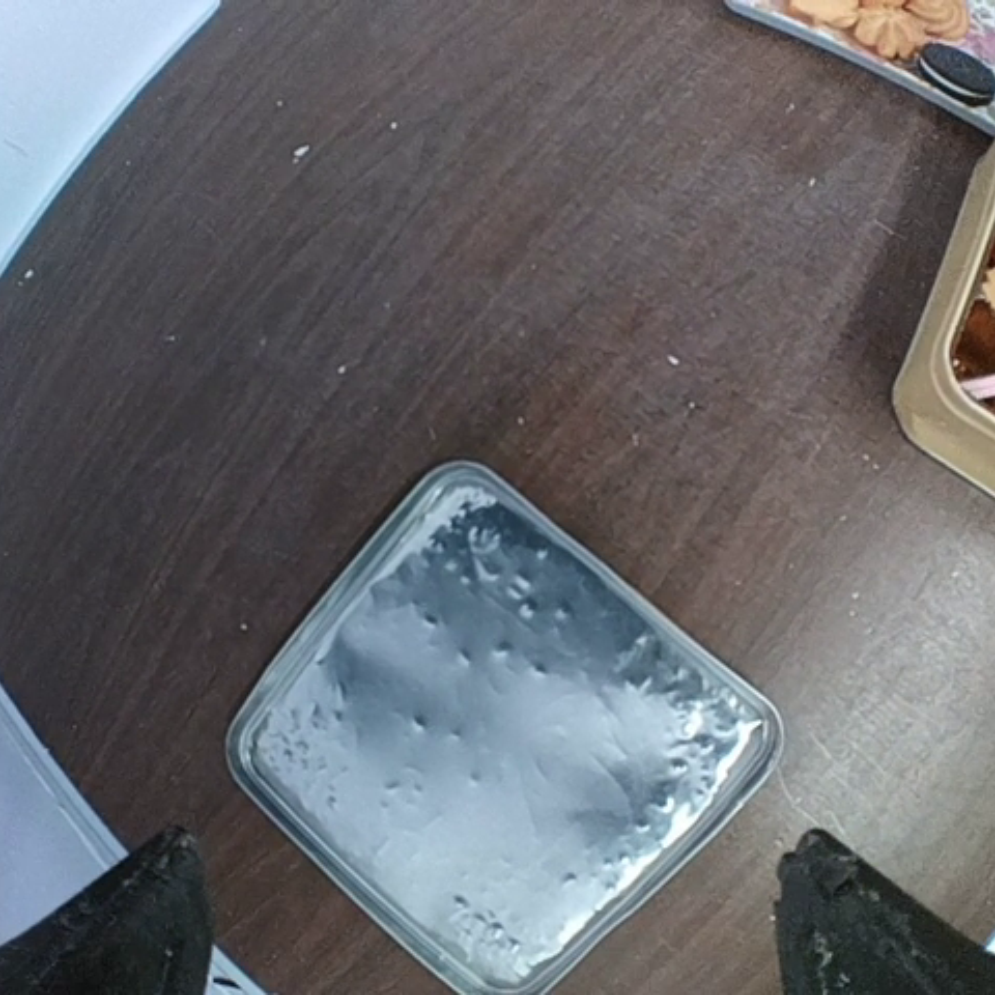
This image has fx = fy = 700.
Q1. Cutting the print down the middle and keeping only the left piece, would you still have most of the black cookie?
A1. no

Q2. If air were blown at the black cookie from the photo's middle outward, which way would the black cookie be pushed, left or right?
A2. right

